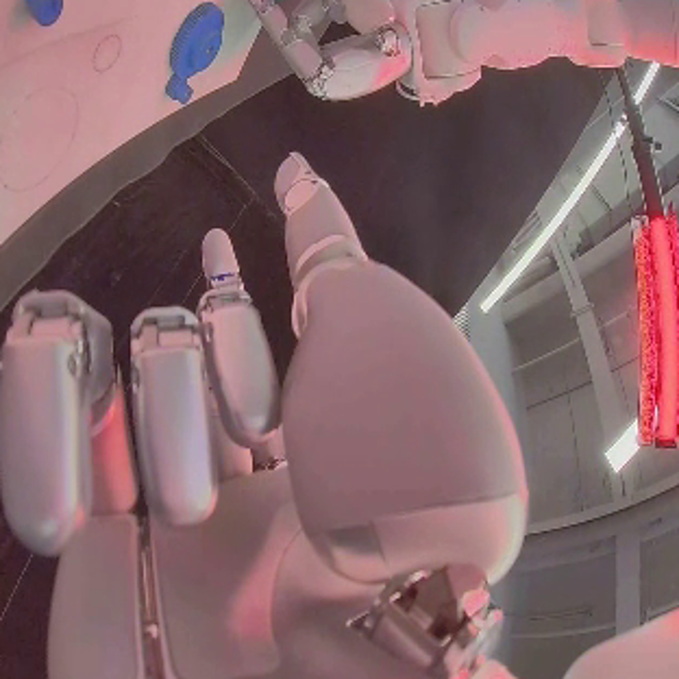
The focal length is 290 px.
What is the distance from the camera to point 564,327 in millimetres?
2275

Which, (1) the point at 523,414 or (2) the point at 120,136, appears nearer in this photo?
(2) the point at 120,136

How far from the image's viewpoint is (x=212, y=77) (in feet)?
0.90

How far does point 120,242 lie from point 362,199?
0.70m

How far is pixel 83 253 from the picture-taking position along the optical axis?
0.46 meters

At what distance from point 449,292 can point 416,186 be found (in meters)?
0.42

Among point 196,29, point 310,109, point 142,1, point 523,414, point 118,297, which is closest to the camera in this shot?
point 142,1

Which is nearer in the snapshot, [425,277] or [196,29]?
[196,29]

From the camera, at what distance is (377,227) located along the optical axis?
3.164ft

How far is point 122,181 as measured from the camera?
24.1 centimetres

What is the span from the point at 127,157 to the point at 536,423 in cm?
302.7

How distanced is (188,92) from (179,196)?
512mm

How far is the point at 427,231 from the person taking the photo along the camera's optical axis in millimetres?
983

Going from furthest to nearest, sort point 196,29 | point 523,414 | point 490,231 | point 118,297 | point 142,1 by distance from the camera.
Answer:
1. point 523,414
2. point 490,231
3. point 118,297
4. point 196,29
5. point 142,1

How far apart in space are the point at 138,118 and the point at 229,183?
2.001 feet

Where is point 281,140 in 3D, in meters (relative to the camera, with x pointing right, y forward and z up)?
(-0.160, 0.758, 0.461)

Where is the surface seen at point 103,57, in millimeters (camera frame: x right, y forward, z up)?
(-148, 111, 142)

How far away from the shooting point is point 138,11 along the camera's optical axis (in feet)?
0.36

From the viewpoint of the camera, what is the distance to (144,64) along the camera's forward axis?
0.15 meters

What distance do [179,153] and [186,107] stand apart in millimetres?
438

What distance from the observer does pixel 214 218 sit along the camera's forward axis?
0.73m

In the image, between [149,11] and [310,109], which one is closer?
[149,11]

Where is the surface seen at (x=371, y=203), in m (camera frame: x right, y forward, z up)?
(0.107, 0.907, 0.348)
